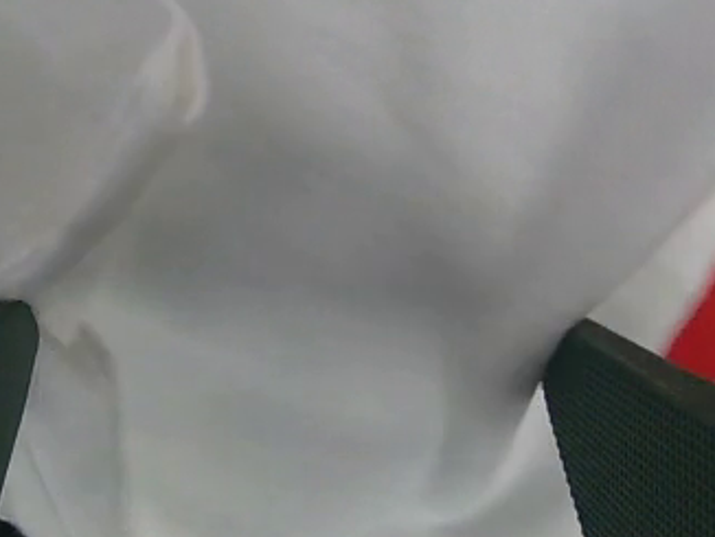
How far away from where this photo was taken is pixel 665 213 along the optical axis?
0.463 ft

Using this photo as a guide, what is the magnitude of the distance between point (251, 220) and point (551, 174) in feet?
0.165

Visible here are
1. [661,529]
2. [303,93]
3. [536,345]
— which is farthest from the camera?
[536,345]

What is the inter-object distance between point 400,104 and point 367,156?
1.0 cm

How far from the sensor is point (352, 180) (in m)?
0.142

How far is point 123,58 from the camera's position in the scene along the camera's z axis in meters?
0.134

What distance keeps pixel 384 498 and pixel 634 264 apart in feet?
0.230

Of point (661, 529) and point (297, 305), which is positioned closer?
point (661, 529)

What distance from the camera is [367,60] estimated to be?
0.131m

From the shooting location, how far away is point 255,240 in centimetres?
15.0

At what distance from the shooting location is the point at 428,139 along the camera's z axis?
13.6 cm

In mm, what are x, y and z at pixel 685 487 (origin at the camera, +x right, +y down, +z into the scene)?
(36, 24, 99)

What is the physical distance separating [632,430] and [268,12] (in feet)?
0.256

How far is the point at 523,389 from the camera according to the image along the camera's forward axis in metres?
0.160

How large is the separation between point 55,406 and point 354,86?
0.296 ft

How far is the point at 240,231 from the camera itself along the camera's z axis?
0.149m

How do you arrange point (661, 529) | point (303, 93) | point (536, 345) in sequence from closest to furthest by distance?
point (661, 529), point (303, 93), point (536, 345)

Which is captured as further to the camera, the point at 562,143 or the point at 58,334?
the point at 58,334

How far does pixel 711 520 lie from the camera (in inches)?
3.68

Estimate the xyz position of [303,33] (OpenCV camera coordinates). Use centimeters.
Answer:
(-0.8, -3.6, 13.0)

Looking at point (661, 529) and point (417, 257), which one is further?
point (417, 257)

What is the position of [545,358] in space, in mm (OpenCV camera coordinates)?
(33, 16, 156)

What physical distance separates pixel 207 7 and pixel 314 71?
0.019 metres
